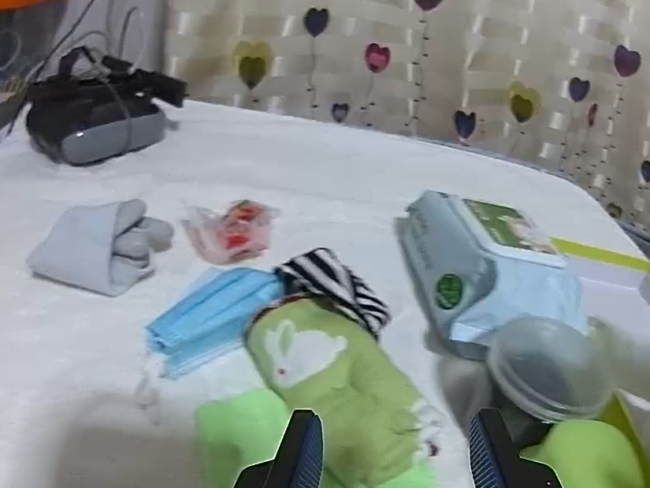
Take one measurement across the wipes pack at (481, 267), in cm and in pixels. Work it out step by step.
Actual size ≈ 10.0 cm
Edge pixels: (417, 283), (557, 250)
Size in the image = sqrt((557 - 417)^2 + (283 - 250)^2) = 144 px
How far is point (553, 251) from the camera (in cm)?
31.1
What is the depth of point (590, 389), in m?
0.231
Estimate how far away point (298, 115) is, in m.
0.717
